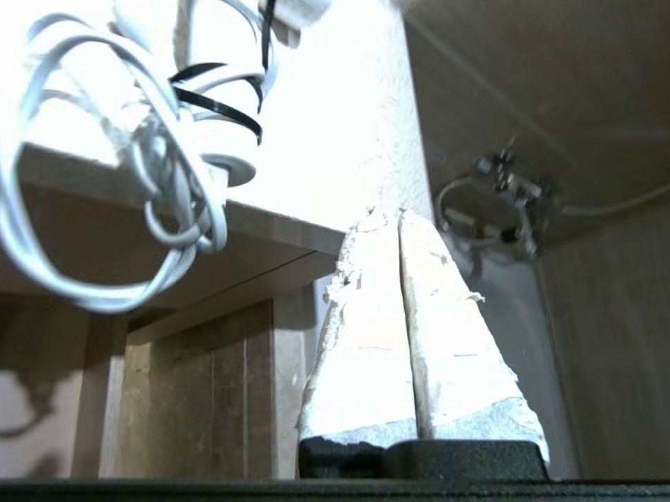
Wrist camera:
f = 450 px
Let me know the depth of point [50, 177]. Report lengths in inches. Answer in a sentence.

The distance between the lens and point [50, 177] is 8.9 inches.

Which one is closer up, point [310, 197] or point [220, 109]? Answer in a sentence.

Of point [310, 197] and point [220, 109], nearest the camera position is point [220, 109].

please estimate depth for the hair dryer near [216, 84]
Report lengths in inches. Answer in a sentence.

The depth at the hair dryer near [216, 84] is 8.6 inches.

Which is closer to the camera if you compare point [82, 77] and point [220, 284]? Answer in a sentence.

Between point [82, 77] and point [220, 284], the one closer to the camera is point [82, 77].

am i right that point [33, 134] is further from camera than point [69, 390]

No.

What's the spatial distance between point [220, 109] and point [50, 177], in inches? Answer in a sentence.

Going straight from point [220, 109] to point [50, 177] covers 3.7 inches.

